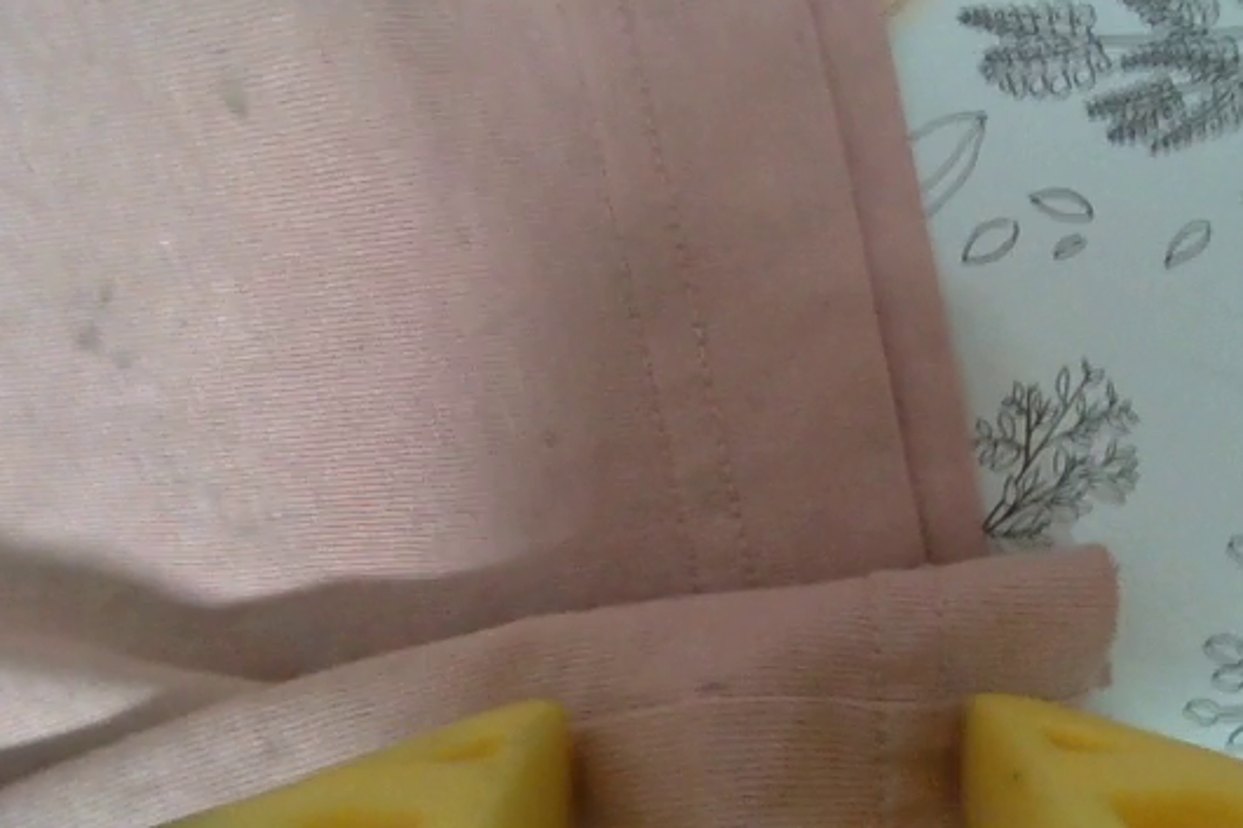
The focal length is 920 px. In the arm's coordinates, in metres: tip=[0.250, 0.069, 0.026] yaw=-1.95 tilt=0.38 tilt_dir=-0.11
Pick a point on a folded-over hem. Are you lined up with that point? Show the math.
Folded-over hem: pixel (775, 650)
Spot straight below the gripper: (769, 739)
Error right in the picture ≈ 0.000 m
Error up in the picture ≈ 0.010 m
Picture right, in the arm's axes = (cos(yaw), sin(yaw)) = (cos(-1.95), sin(-1.95)) = (-0.370, -0.929)
Picture up, in the arm's axes = (-sin(yaw), cos(yaw)) = (0.929, -0.370)
Move = error right × picture right + error up × picture up = 0.000 × (-0.370, -0.929) + 0.010 × (0.929, -0.370) = (0.009, -0.004) m
New position = tip + move = (0.250, 0.069) + (0.009, -0.004) = (0.259, 0.065) m
Length of the move = √(0.009² + (-0.004)²) = 0.010 m
Lined up (within 0.02 m)? 0.010 < 0.02, so yes
